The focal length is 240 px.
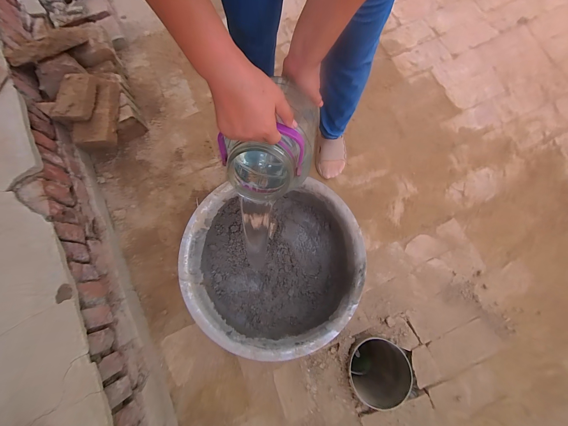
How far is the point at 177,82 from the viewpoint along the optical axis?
1090 mm

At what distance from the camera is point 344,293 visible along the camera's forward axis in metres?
0.80

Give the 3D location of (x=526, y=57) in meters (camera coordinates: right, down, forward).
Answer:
(1.097, -0.701, 1.104)

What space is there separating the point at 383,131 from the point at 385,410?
100.9 centimetres

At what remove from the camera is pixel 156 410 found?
2.400ft

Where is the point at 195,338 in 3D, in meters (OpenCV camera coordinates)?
(-0.311, 0.442, 0.863)

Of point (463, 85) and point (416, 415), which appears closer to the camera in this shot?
point (416, 415)

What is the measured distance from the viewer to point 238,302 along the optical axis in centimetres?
85.6

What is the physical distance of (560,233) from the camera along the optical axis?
98.1 cm

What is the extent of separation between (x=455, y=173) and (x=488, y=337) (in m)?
0.61

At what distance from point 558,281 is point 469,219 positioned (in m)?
0.39

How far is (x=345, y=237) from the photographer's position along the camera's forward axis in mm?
825

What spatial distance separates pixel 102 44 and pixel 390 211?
1265mm

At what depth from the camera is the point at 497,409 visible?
0.80 metres

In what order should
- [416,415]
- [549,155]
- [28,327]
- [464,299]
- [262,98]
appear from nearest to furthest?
[262,98] < [28,327] < [416,415] < [464,299] < [549,155]

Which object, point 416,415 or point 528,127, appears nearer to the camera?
point 416,415

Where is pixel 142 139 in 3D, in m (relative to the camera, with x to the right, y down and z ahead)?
(-0.601, -0.310, 1.038)

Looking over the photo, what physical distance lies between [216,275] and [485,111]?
4.280 ft

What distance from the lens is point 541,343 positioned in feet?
2.77

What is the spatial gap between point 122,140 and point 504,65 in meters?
1.71

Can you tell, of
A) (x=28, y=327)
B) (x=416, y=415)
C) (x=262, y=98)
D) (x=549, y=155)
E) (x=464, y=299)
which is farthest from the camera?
(x=549, y=155)

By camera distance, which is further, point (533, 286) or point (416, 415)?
point (533, 286)

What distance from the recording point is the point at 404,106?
3.445 ft
